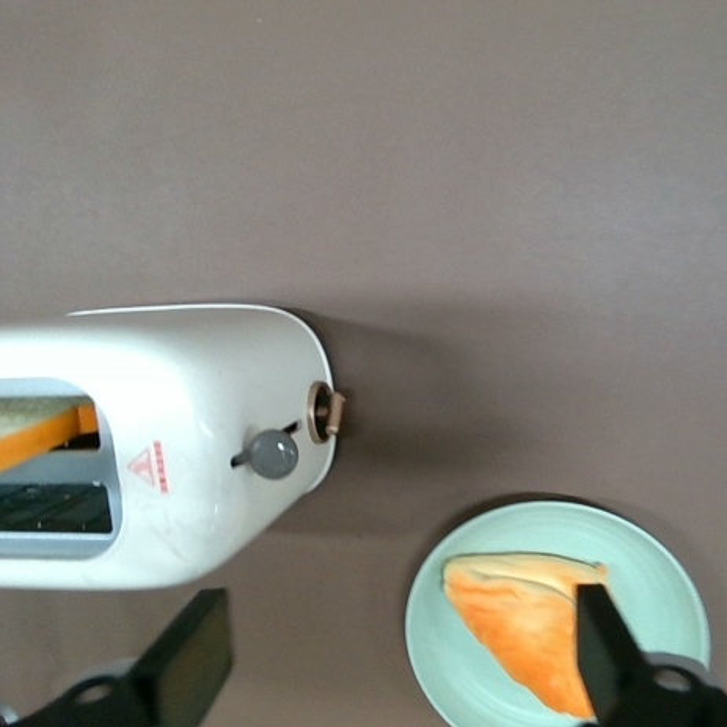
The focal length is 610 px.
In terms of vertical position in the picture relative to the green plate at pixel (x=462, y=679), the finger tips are further up.
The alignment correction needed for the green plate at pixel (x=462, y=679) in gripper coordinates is 2.0 cm to the right and 19.9 cm down.
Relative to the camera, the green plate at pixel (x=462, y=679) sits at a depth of 43.6 cm.
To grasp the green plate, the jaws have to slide right.
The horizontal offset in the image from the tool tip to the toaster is 9.8 cm to the left.
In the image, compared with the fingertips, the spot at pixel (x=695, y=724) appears lower.
